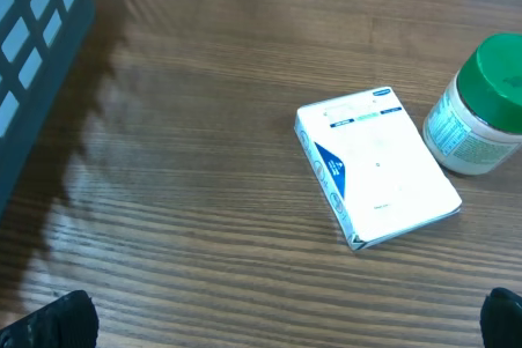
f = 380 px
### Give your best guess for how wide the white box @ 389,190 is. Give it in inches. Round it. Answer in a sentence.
It's about 3 inches across.

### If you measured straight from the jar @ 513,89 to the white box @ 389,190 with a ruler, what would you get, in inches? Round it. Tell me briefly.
4 inches or so.

